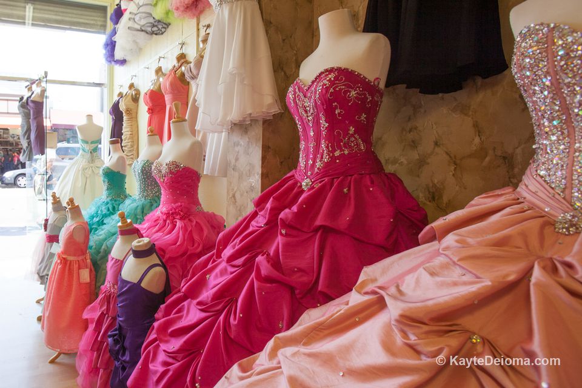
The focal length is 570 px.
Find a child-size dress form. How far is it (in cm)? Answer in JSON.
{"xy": [68, 293], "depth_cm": 328.5}
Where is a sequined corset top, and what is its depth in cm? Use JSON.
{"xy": [335, 124], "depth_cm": 233.1}
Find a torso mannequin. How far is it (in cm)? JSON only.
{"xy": [346, 49], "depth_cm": 235.9}
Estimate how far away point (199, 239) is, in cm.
292.7
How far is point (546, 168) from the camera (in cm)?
175.7
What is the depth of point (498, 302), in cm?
154.9
